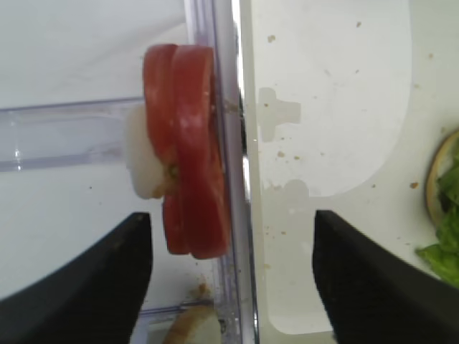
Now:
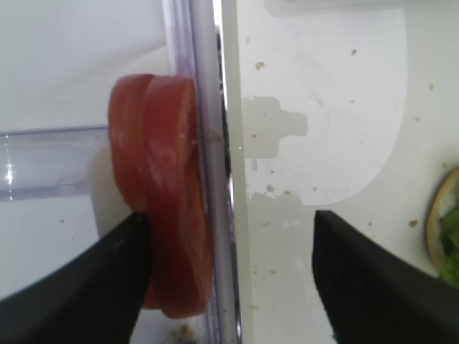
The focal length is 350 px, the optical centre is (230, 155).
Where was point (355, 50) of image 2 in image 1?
[359, 23]
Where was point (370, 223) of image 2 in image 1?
[374, 186]
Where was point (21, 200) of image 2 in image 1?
[54, 167]
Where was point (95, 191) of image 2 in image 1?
[130, 146]
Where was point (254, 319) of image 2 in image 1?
[267, 277]
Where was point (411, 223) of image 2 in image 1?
[412, 185]
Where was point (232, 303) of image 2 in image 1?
[246, 262]
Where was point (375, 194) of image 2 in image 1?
[378, 158]
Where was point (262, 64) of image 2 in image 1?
[274, 38]
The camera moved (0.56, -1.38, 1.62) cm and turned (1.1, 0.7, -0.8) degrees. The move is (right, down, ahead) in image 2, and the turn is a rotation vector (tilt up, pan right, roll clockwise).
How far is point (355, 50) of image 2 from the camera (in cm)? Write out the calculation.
In image 1: (359, 23)
Lens distortion: small
With the camera's turn undone = (359, 23) rotated by (-1.1, -0.7, 0.8) degrees = (355, 33)
Shift in y = 33 - 50 = -17 px
Pixels from centre = 33 - 155 = -122 px
Depth = (focal length × move down - pixels from centre × move ahead) / shift = (350 × (-1.38) - (-122) × 1.62) / (-17) = (-483 - (-197.64)) / (-17) = -285.36 / (-17) = 16.8 cm
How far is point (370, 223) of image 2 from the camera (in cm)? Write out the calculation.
In image 1: (374, 186)
Lens distortion: small
With the camera's turn undone = (374, 186) rotated by (-1.1, -0.7, 0.8) degrees = (369, 195)
Shift in y = 195 - 223 = -28 px
Pixels from centre = 195 - 155 = 40 px
Depth = (focal length × move down - pixels from centre × move ahead) / shift = (350 × (-1.38) - 40 × 1.62) / (-28) = (-483 - 64.8) / (-28) = -547.8 / (-28) = 19.6 cm
